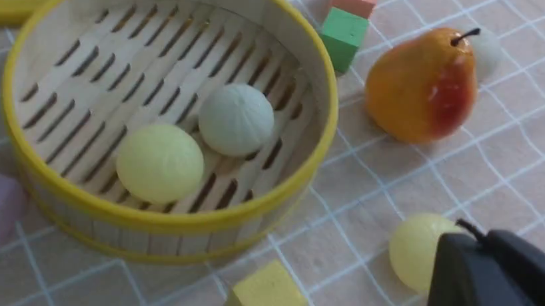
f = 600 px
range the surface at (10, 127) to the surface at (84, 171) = 54 mm
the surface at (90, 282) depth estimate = 379 mm
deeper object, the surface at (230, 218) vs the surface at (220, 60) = the surface at (220, 60)
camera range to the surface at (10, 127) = 353 mm
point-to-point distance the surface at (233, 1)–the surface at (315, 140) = 134 mm
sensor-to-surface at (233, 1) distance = 467 mm
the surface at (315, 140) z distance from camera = 420 mm
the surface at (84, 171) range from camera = 384 mm
